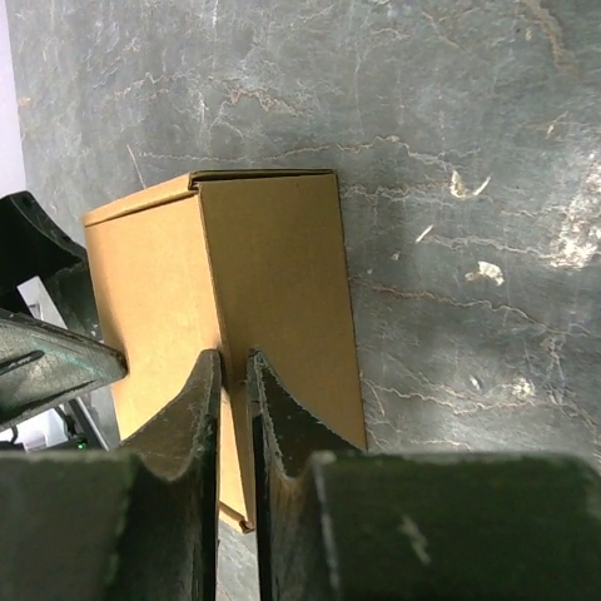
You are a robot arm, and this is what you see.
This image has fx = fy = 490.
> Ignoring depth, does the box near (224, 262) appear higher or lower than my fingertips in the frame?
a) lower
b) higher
b
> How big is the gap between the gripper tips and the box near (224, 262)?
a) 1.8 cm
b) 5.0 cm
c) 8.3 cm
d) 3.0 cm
d
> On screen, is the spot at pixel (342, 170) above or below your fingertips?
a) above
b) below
a
